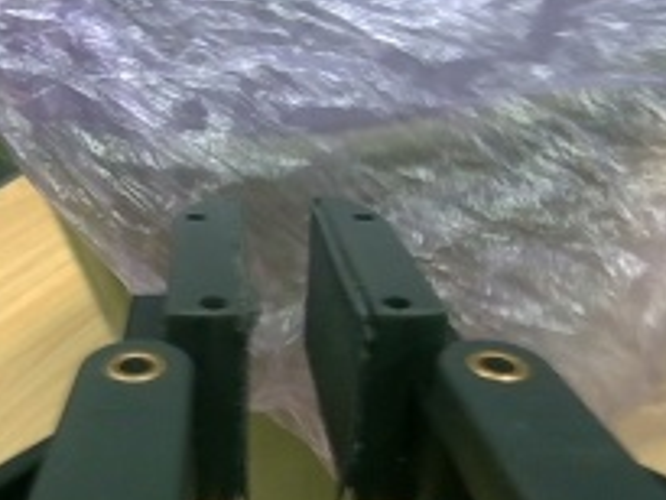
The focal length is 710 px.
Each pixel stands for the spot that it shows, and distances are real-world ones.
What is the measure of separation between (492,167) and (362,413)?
59 mm

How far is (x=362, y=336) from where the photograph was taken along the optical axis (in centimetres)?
8.1

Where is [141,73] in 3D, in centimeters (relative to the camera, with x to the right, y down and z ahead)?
(-3.7, -3.4, 13.1)

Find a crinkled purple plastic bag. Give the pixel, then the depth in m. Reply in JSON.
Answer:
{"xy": [505, 105], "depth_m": 0.132}

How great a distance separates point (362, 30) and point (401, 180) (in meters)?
0.040

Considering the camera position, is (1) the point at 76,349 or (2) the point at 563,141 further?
(1) the point at 76,349

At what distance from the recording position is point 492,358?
78 mm

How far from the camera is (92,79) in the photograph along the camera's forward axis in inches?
5.06

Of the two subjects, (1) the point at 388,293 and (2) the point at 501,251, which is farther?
(2) the point at 501,251

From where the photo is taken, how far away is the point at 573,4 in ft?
0.513

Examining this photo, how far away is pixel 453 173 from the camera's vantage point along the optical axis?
125mm

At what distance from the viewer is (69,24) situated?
0.450ft

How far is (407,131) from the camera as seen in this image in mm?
126

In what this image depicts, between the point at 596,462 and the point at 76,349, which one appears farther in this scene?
the point at 76,349

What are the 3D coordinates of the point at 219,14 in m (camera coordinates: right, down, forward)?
(-0.024, -0.049, 0.144)

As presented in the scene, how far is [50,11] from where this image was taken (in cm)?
13.9

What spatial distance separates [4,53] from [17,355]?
28.0 cm

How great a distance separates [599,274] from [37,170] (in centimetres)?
9.6
